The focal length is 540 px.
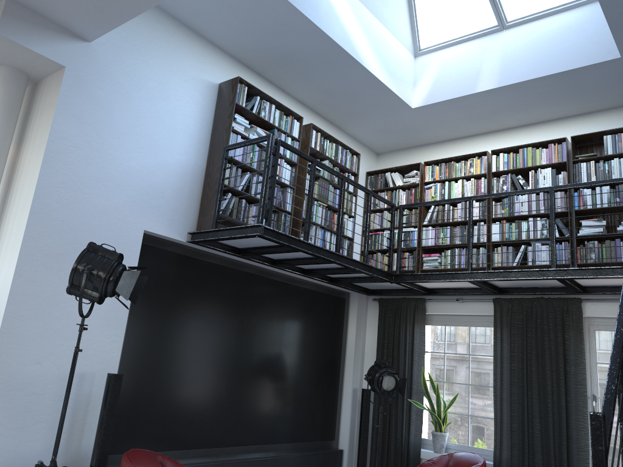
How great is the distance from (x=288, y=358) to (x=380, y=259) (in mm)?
1847

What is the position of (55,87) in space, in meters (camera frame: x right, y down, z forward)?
(-2.05, -0.99, 4.32)

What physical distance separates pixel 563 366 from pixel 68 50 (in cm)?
553

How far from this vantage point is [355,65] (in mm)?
5727

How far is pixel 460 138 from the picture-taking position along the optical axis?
7.19 meters

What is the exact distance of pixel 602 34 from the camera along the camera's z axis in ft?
17.5

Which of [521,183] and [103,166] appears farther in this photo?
[521,183]

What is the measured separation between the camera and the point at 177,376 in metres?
4.98

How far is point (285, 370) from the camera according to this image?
6.13 m

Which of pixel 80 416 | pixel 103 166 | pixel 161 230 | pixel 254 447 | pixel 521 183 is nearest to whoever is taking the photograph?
pixel 80 416

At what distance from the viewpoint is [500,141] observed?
6.82 metres

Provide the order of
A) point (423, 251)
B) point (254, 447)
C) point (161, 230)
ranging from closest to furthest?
point (161, 230) < point (254, 447) < point (423, 251)

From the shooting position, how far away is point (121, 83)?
470 centimetres

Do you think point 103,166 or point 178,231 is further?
point 178,231

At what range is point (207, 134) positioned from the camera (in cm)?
542

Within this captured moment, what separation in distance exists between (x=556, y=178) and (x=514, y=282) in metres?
1.26

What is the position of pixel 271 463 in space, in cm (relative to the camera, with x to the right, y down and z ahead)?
(-43, 266, 570)

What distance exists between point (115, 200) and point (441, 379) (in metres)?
4.39

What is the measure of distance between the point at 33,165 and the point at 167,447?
8.84ft

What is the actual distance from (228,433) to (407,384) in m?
2.31

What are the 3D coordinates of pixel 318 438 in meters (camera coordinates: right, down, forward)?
(0.08, 2.71, 6.45)

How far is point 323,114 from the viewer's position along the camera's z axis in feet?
22.7

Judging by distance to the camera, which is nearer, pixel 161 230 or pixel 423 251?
pixel 161 230
